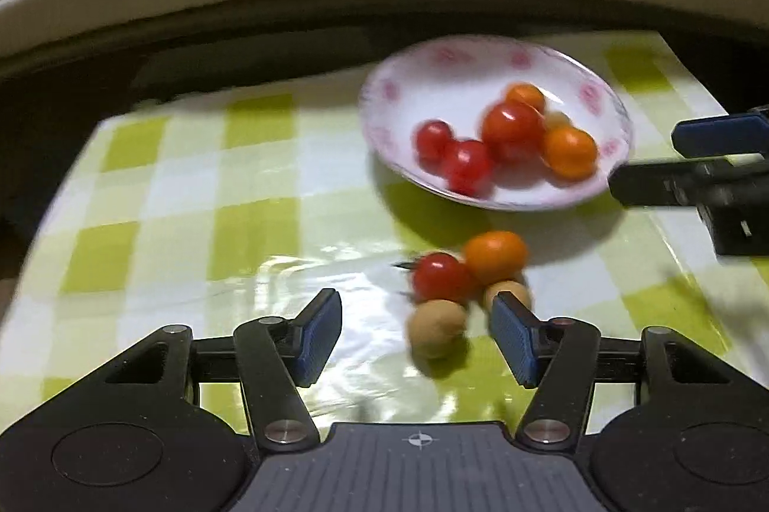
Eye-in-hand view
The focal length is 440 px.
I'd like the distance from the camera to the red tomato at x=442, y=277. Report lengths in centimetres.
About 20.3 centimetres

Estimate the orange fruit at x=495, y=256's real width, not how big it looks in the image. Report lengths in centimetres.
About 3.2 centimetres

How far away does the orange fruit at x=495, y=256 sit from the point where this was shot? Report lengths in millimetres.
About 209 millimetres

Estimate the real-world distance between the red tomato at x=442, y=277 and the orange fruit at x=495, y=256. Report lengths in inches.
About 1.1 inches

